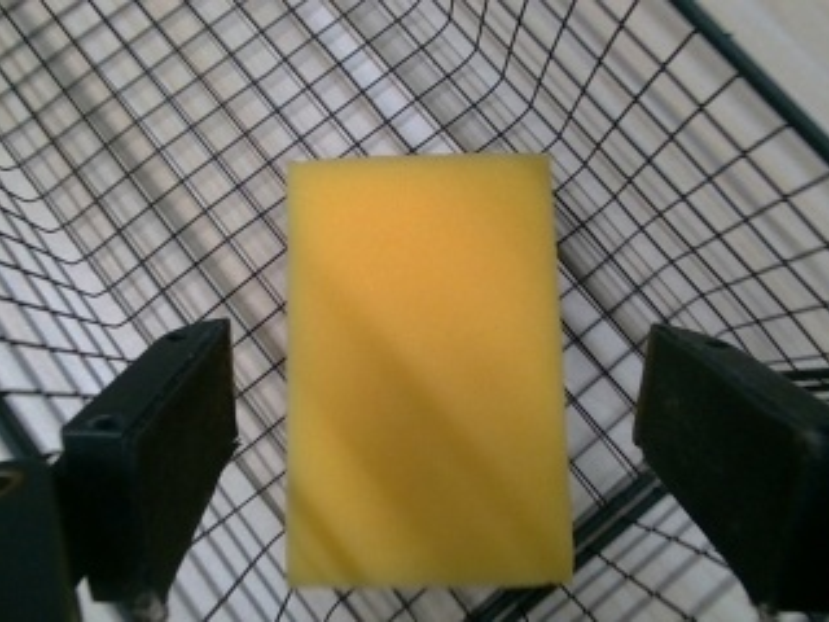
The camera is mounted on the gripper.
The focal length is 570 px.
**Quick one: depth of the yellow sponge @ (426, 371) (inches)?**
Looks like 5.4in.

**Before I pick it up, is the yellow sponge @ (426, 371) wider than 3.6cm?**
yes

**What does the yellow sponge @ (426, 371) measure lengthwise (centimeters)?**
Looks like 10.5cm.

